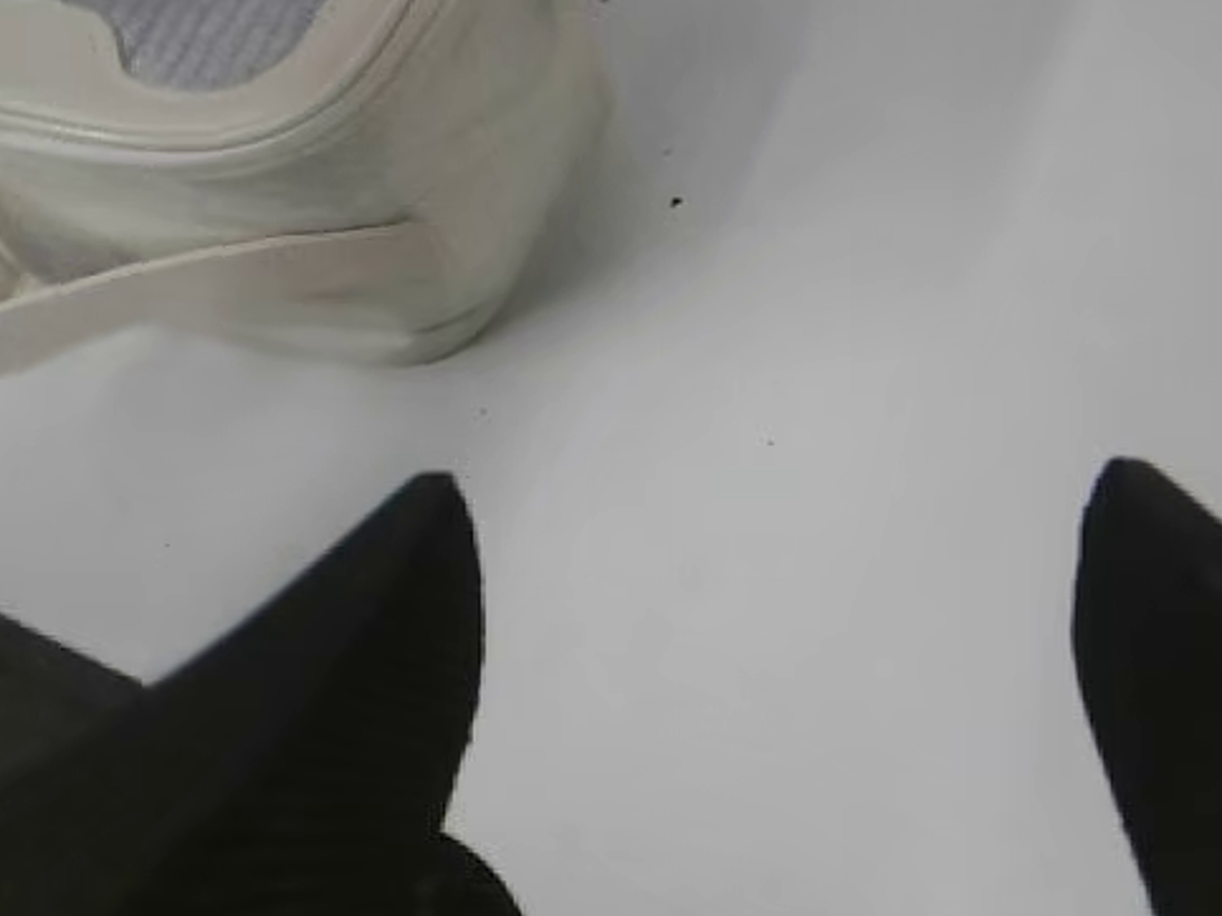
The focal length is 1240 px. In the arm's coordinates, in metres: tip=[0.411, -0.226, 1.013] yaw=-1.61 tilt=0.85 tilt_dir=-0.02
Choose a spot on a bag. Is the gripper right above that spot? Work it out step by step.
Bag: at (461, 130)
Spot straight below the gripper: (792, 761)
Gap right in the picture ≈ -0.075 m
Gap up in the picture ≈ 0.135 m
Picture right, in the arm's axes = (cos(yaw), sin(yaw)) = (cos(-1.61), sin(-1.61)) = (-0.039, -0.999)
Picture up, in the arm's axes = (-sin(yaw), cos(yaw)) = (0.999, -0.039)
Move = gap right × picture right + gap up × picture up = -0.075 × (-0.039, -0.999) + 0.135 × (0.999, -0.039) = (0.138, 0.070) m
Goal = tip + move = (0.411, -0.226) + (0.138, 0.070) = (0.549, -0.156) m
Length of the move = √(0.138² + 0.070²) = 0.155 m
Lined up (within 0.02 m)? 0.155 ≥ 0.02, so no
